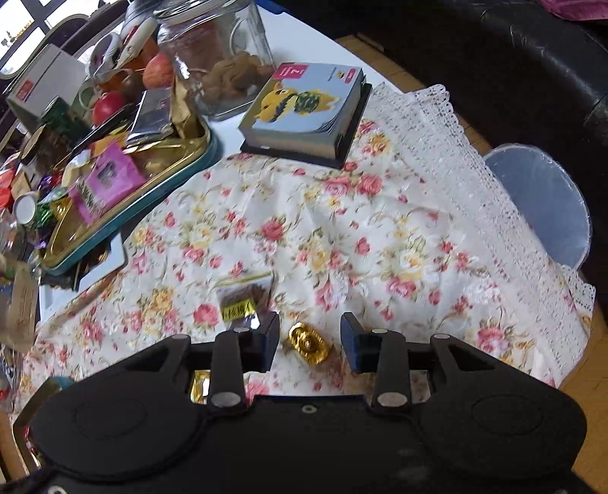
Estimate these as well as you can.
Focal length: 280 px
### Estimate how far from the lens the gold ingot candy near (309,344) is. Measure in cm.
22.2 centimeters.

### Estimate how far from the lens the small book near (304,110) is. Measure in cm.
27.8 centimeters.

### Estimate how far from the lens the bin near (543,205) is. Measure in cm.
32.0 centimeters.

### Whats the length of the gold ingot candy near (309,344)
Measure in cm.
3.9 centimeters.

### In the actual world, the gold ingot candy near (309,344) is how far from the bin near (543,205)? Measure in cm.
39.6 centimeters.

